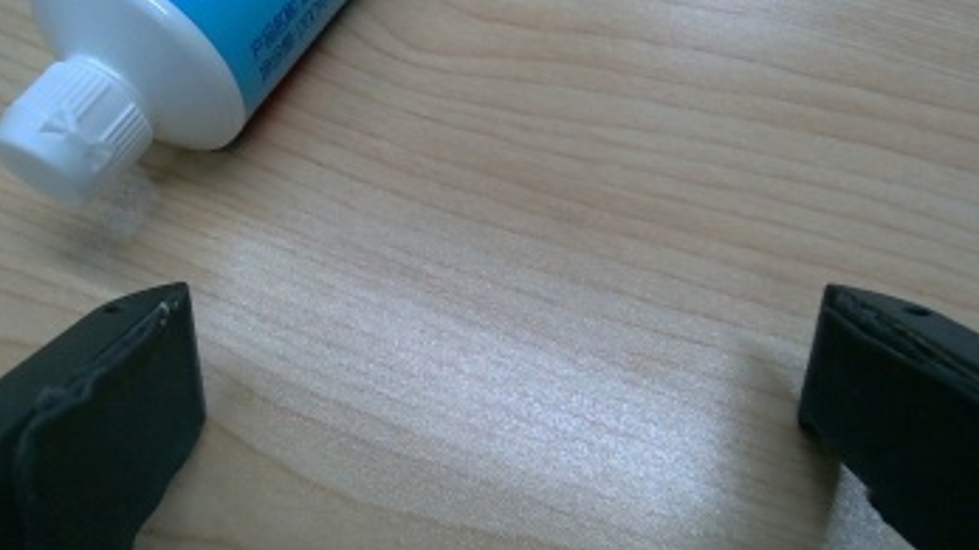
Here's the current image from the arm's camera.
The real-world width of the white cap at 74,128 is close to 2.1 cm.
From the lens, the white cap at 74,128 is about 9.1 cm away.
